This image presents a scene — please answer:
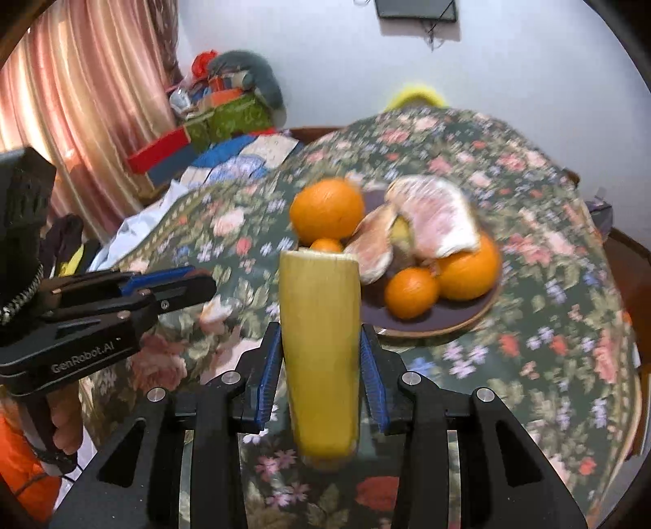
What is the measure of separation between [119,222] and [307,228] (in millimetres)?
1606

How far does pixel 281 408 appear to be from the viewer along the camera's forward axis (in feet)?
0.48

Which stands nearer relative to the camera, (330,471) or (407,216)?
(330,471)

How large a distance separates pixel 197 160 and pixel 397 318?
3.272ft

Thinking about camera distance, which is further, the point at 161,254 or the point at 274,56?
the point at 274,56

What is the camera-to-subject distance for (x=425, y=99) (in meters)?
1.02

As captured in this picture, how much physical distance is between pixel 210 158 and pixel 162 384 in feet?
3.05

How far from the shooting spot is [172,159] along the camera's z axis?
2.882 feet

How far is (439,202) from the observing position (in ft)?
0.56

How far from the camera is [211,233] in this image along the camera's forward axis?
276 millimetres

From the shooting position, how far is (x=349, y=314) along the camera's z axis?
103 mm

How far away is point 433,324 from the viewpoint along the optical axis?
0.515 ft

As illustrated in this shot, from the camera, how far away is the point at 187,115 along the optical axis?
1.27m

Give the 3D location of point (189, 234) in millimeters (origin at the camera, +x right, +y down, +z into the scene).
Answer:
(-165, -46, 290)

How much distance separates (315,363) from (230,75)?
177.3 cm

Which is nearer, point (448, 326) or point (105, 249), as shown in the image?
point (448, 326)

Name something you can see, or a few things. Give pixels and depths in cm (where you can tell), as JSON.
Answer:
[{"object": "curtain", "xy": [81, 102]}, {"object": "dark plate", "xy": [427, 326], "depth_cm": 15.7}, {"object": "long yellow fruit", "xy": [322, 346], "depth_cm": 10.0}]

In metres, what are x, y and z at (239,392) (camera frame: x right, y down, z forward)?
(-0.026, 0.040, 0.073)
